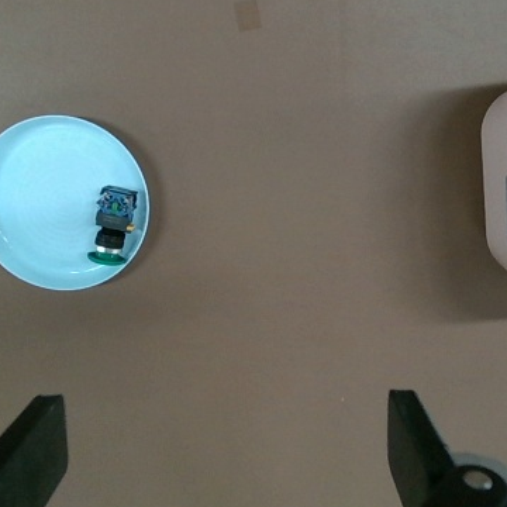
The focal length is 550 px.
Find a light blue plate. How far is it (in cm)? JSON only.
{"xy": [40, 176], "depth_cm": 57.5}
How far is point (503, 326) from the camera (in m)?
0.605
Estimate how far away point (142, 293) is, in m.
0.598
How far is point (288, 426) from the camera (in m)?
0.625
